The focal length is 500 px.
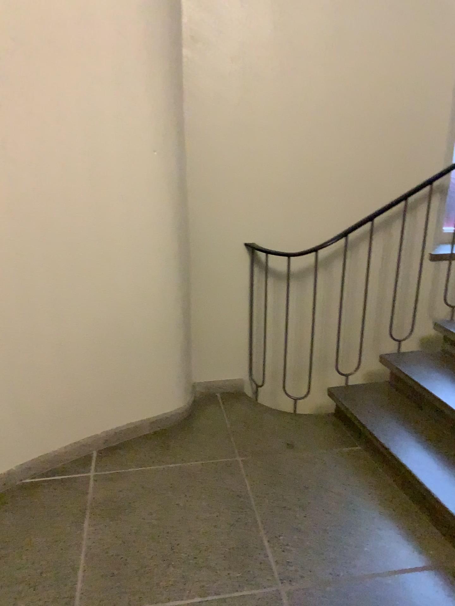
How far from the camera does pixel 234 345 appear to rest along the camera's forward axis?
2.96m

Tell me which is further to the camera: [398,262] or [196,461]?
[398,262]

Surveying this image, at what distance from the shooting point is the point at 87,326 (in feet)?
7.52

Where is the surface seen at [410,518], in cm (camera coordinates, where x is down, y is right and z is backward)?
(90, 74, -203)

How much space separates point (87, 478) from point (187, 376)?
840mm

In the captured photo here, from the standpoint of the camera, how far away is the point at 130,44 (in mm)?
2068

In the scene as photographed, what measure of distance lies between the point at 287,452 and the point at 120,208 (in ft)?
4.58

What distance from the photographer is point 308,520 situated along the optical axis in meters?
2.01

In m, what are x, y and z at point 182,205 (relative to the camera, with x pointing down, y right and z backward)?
(-0.48, -0.23, -2.64)

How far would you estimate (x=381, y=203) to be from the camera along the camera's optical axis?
2.87 m

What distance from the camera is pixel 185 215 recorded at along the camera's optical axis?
2670 mm

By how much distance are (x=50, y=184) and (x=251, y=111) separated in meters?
1.12

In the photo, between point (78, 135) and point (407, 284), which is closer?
point (78, 135)

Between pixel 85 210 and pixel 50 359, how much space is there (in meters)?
0.68

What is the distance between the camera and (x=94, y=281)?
7.40 feet

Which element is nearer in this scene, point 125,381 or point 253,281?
point 125,381

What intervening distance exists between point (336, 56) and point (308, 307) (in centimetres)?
136

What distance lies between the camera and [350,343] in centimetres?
310

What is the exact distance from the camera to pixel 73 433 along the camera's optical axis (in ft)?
7.84

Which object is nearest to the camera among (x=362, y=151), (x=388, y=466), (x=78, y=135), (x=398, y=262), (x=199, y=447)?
(x=78, y=135)

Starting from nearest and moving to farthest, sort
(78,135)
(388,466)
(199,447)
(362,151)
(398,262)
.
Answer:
(78,135), (388,466), (199,447), (362,151), (398,262)

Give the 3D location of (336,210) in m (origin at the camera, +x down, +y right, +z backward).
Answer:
(-0.48, 0.62, -2.83)

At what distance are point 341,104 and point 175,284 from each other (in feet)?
4.24
